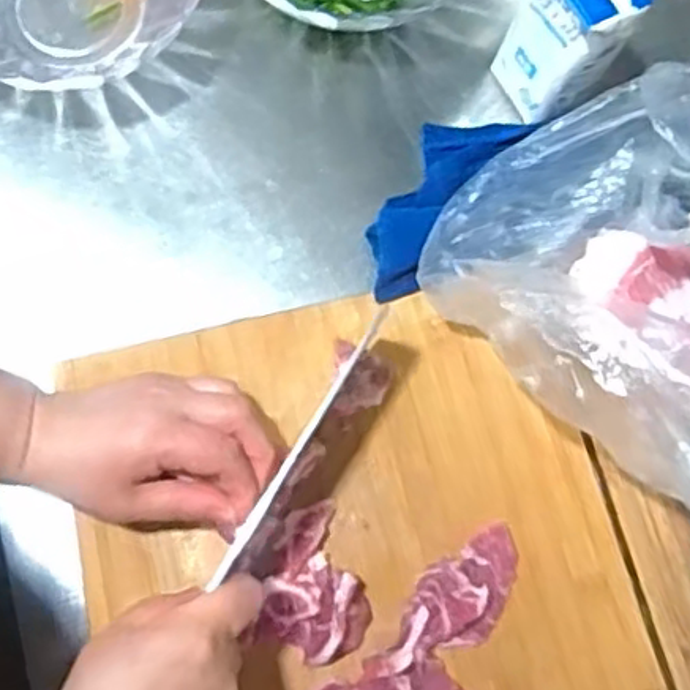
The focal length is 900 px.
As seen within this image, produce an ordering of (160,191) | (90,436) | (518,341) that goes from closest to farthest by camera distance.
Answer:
(90,436)
(518,341)
(160,191)

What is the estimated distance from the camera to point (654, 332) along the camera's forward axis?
472 millimetres

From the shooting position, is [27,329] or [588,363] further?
[27,329]

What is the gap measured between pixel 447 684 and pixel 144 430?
212 millimetres

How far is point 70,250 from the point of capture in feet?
1.822

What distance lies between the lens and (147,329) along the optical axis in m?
0.539

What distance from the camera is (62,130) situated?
22.83 inches

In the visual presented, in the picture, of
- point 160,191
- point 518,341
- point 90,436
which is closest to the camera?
point 90,436

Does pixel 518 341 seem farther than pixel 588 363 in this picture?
Yes

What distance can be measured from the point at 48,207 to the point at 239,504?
23.7cm

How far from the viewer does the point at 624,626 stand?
0.530 m

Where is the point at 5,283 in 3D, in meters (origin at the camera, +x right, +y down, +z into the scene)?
(-0.213, -0.039, 0.543)

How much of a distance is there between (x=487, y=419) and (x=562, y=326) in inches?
3.69

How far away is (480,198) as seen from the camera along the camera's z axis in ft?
1.763

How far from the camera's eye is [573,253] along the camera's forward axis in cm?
53.2

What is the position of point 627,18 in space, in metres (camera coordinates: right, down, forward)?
(0.157, -0.184, 0.499)

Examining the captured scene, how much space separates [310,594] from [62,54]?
388 millimetres

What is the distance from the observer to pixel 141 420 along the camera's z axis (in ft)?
1.495

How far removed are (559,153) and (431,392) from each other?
6.23 inches

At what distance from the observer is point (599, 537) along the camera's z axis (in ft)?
1.775

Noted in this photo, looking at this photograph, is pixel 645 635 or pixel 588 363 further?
pixel 645 635

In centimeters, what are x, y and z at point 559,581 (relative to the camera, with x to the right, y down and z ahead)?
(11.6, 12.8, 52.7)

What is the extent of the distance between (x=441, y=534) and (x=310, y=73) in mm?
320
